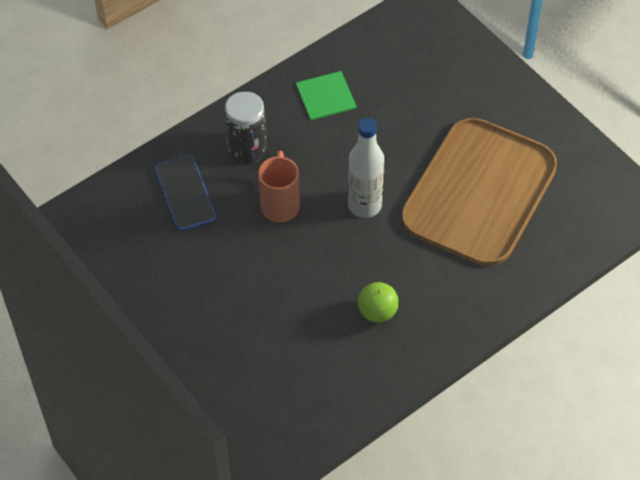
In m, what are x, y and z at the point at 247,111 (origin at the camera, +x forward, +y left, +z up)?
(2.741, 0.128, 0.226)

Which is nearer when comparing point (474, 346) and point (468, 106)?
point (474, 346)

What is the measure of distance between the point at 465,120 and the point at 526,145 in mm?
121

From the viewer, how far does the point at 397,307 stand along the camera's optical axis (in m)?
2.63

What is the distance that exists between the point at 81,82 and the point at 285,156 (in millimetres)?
1351

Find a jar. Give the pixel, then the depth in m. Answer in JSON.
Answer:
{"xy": [245, 127], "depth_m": 2.744}

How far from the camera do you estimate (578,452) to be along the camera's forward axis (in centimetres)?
346.4

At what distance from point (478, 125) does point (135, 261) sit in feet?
2.24

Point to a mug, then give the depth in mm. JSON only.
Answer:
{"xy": [279, 188], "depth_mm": 2682}

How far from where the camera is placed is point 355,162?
8.703 ft

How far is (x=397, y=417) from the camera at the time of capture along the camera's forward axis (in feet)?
8.38

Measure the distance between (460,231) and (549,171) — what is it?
0.21 metres

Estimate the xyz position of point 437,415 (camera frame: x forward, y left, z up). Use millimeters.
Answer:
(3516, -265, -397)

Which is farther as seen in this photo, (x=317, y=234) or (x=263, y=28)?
(x=263, y=28)

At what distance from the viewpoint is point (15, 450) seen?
136.69 inches

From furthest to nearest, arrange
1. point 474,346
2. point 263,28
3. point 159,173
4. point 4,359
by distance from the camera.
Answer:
1. point 263,28
2. point 4,359
3. point 159,173
4. point 474,346

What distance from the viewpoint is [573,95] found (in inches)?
158.23

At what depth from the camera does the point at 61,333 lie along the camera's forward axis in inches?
103.60

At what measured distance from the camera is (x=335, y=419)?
255.2 centimetres
